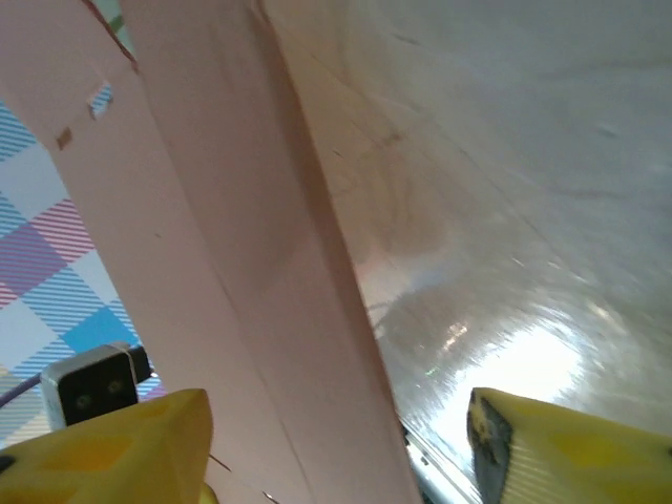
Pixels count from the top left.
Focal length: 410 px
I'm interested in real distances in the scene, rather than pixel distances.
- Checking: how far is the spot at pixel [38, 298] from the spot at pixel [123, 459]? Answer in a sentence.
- They're about 745 mm apart.
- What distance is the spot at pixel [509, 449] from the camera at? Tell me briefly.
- Roughly 72 mm from the viewpoint.
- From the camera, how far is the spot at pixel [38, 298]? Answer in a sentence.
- It's about 661 mm away.
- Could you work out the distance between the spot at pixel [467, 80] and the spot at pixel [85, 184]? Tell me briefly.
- Around 153 mm, point to point.
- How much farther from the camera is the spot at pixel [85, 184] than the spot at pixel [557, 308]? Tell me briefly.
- 82 mm farther.
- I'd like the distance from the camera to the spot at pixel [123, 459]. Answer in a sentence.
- Its depth is about 63 mm.
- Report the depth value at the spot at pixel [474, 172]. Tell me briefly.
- Roughly 73 mm from the viewpoint.
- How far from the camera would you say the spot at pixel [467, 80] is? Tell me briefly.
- 61 mm from the camera.
